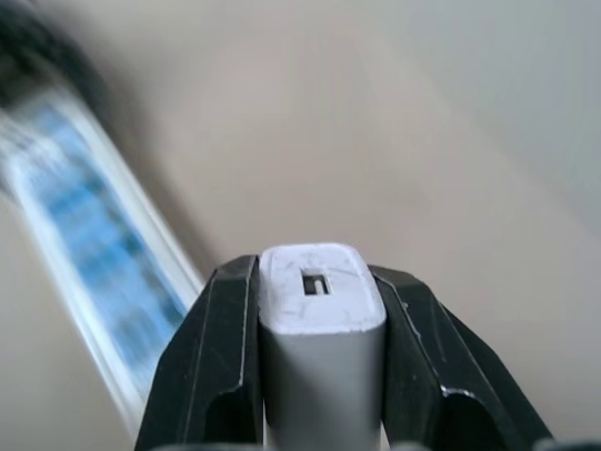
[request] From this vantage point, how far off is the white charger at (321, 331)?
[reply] Roughly 2.8 in.
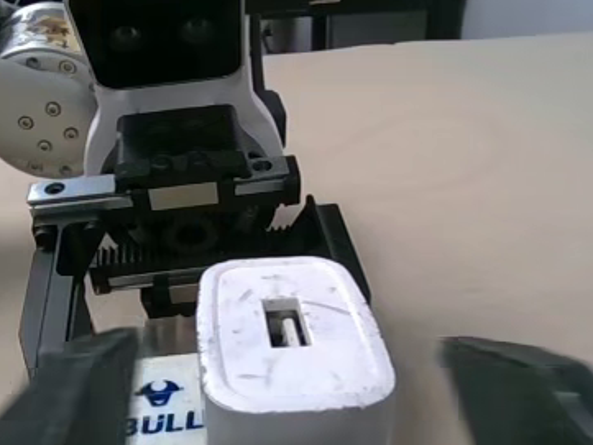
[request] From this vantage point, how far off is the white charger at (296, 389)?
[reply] Roughly 3.1 in.
